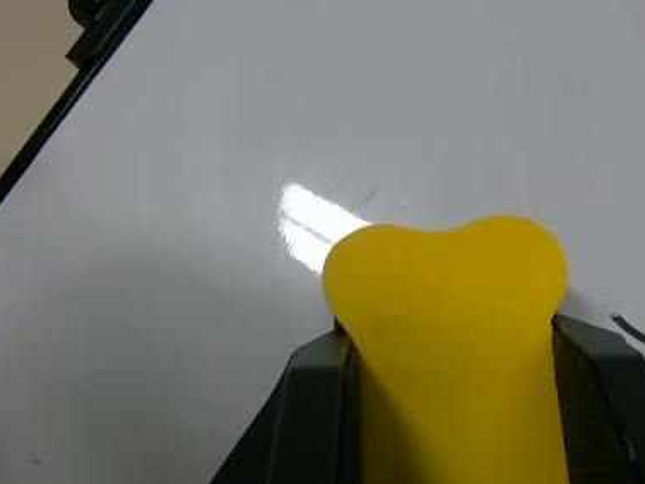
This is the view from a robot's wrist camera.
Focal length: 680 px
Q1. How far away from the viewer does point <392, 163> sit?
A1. 12.2 centimeters

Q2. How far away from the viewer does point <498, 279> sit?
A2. 9.8 centimeters

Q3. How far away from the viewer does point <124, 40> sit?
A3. 14.3 centimeters

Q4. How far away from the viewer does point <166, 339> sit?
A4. 11.6 centimeters

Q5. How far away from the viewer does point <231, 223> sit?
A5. 12.4 centimeters

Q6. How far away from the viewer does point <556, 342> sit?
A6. 9.1 centimeters

